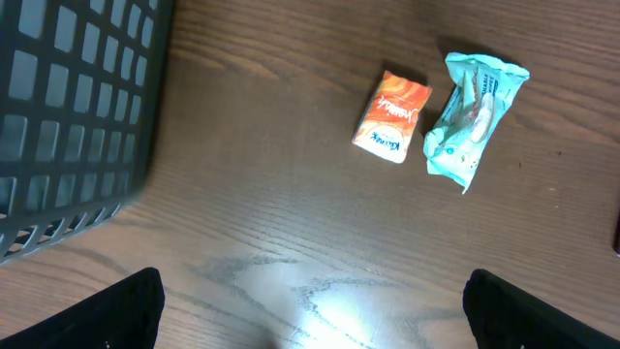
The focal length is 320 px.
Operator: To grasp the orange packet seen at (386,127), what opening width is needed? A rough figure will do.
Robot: 5 centimetres
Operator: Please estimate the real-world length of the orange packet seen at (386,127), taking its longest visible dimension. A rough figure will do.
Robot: 7 centimetres
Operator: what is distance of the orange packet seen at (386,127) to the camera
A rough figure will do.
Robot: 29 centimetres
